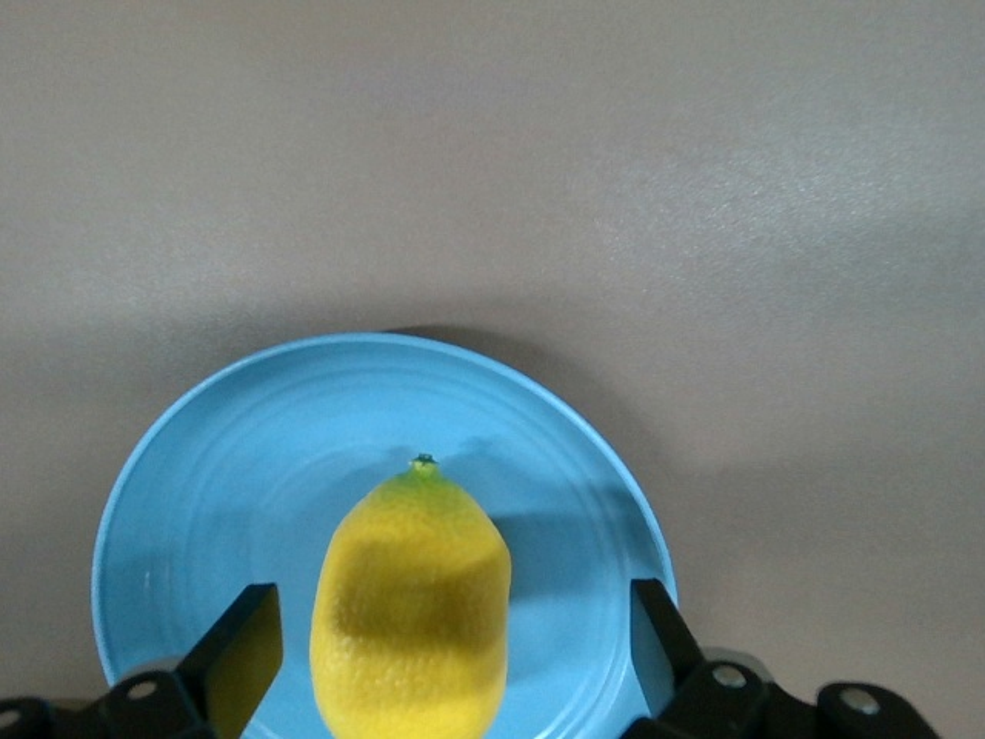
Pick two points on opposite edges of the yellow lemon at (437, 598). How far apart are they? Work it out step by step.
Actual size ≈ 5.5 cm
Opposite edges: (316, 598), (508, 598)
Apparent size = 508 − 316 = 192 px
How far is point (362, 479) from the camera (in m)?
0.210
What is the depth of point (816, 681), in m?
0.217
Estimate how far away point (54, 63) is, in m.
0.204
